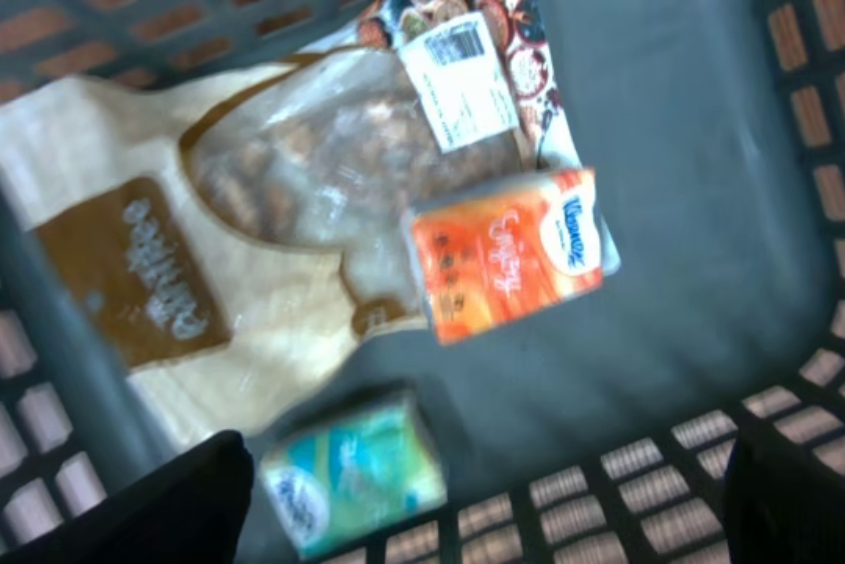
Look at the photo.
The length of the teal pack is about 7.5 centimetres.
From the image, the width of the teal pack is estimated at 5.3 centimetres.
